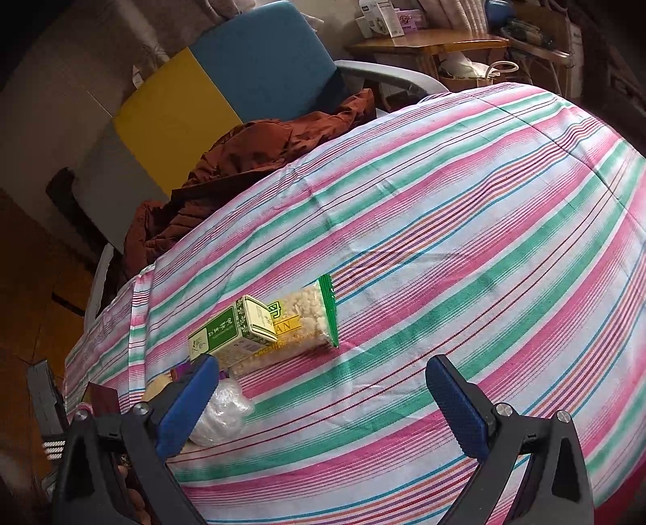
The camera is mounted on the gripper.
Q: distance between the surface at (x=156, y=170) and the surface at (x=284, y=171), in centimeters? 67.2
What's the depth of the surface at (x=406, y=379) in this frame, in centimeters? 15.3
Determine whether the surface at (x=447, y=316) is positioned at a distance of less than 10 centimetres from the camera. No
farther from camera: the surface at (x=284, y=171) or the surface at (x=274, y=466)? surface at (x=284, y=171)
